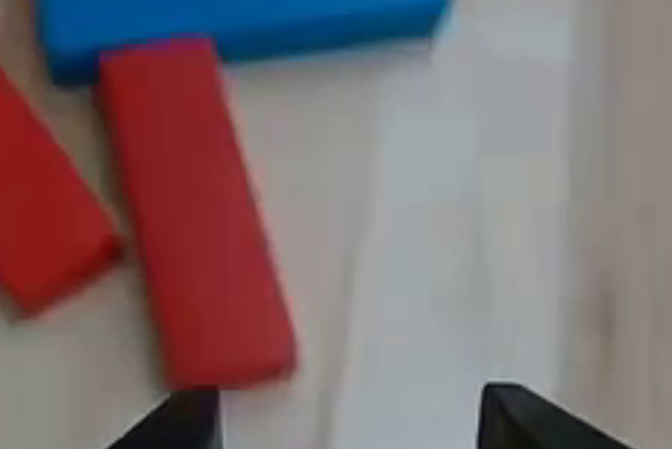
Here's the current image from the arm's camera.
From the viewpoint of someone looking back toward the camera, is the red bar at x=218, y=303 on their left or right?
right
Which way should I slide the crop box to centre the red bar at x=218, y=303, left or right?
left
